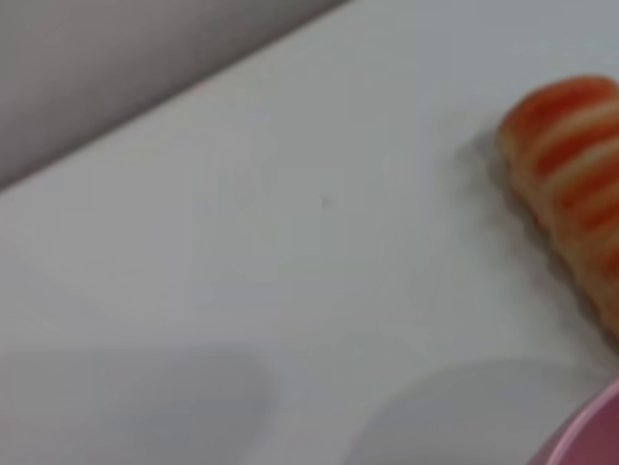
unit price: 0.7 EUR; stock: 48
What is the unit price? The unit price is 0.7 EUR.
Need depth of the spot at pixel [179, 308] from the camera. Reply in plain English. The estimated depth of the spot at pixel [179, 308] from the camera is 0.29 metres.
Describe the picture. A slightly blurry close-up shows a mostly empty white surface with a bread-like striped item on the right, part of a pink object in the lower right corner, and a grey area in the upper left.
distance from camera to the spot at pixel [486, 306]? Reply in plain English. The range from the camera to the spot at pixel [486, 306] is 0.30 metres.
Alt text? A ridged, orange-brown and cream item and a pink rim at the edge of a white surface.
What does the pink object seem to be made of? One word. Plastic
